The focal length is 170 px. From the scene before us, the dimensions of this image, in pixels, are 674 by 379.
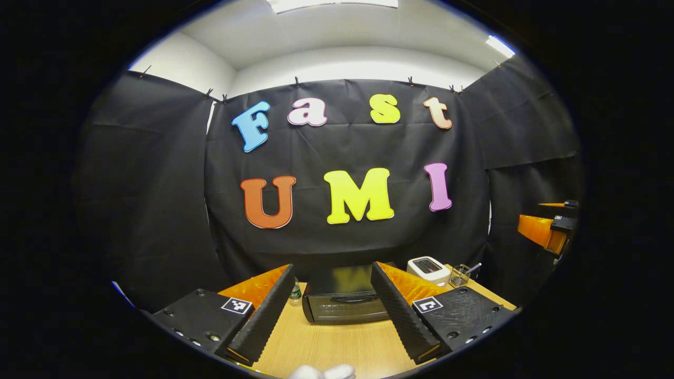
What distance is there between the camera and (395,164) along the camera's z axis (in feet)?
2.663

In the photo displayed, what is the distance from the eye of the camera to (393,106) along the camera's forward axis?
831 mm

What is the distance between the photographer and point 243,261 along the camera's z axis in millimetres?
787

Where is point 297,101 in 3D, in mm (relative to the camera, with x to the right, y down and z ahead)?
(-221, -620, 850)

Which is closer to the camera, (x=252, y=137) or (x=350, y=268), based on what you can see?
(x=350, y=268)

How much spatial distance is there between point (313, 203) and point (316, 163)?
0.229 metres

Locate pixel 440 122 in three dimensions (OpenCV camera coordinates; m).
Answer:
(0.655, -0.489, 0.801)

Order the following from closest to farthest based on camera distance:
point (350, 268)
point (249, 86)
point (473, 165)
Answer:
point (350, 268) → point (473, 165) → point (249, 86)

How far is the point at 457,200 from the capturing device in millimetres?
779

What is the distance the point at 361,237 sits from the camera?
776 mm

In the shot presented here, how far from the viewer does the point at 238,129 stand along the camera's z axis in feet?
2.789

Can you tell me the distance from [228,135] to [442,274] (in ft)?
4.299

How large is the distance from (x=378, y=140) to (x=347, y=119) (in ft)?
0.711

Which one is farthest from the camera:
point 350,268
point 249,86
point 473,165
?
point 249,86

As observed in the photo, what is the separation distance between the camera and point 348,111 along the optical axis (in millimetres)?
838

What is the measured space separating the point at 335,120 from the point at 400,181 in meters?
0.500

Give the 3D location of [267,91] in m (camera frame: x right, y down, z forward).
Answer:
(-0.442, -0.757, 0.858)

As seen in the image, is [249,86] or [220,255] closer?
[220,255]

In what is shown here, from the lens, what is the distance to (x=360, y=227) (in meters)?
0.783

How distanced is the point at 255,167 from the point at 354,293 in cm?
80.4

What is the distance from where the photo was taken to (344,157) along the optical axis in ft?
2.698

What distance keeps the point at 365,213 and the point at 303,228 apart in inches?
12.35
